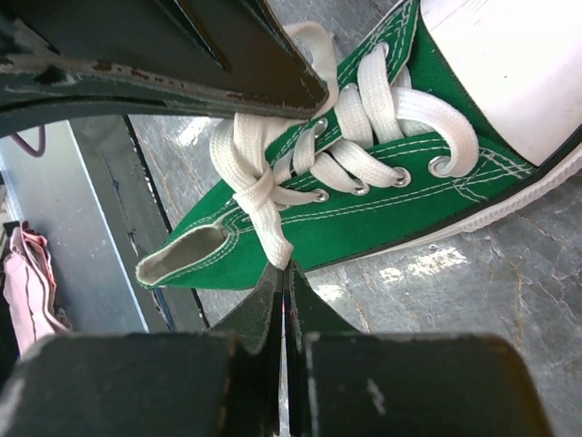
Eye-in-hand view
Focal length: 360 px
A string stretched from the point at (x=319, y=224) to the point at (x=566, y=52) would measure one hundred eight millimetres.
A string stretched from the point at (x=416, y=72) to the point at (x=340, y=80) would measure thirty-three millimetres.
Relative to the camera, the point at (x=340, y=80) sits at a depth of one hundred forty-six millimetres.
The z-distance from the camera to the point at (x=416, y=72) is one hundred twenty-three millimetres.
